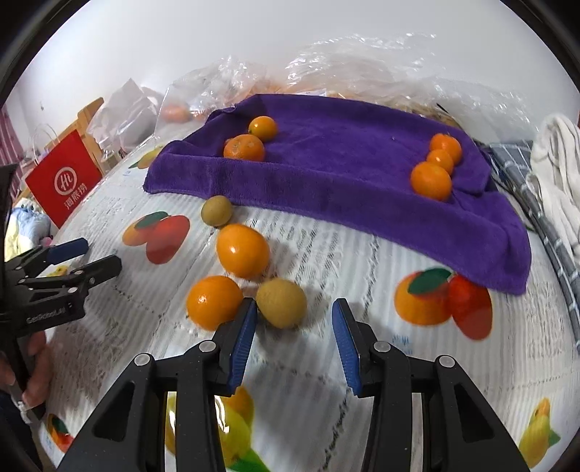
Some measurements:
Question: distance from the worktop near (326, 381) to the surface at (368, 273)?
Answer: My estimate is 0.072 m.

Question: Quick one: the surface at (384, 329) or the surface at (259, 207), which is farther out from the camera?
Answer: My answer is the surface at (259, 207).

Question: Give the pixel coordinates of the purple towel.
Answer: (344, 163)

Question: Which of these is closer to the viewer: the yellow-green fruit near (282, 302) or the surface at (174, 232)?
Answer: Should be the yellow-green fruit near (282, 302).

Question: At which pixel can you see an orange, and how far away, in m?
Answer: (214, 301), 0.105 m

